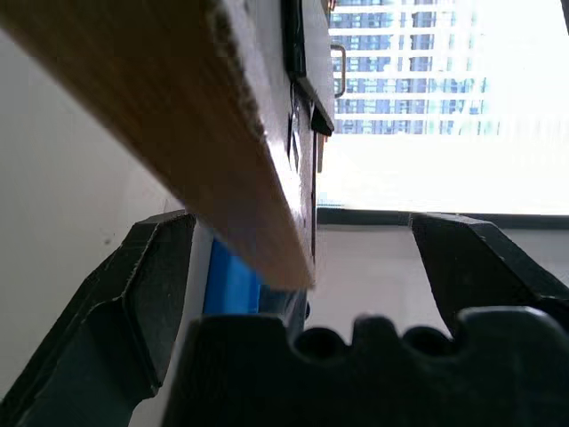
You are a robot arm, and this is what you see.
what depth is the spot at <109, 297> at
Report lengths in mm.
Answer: 62 millimetres, roughly.
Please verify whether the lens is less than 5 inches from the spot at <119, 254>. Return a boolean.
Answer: true
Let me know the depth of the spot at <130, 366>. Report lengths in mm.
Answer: Roughly 66 millimetres from the viewpoint.
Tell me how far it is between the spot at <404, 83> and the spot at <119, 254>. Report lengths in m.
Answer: Roughly 1.190 metres in a straight line.
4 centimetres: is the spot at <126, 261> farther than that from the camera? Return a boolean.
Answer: true
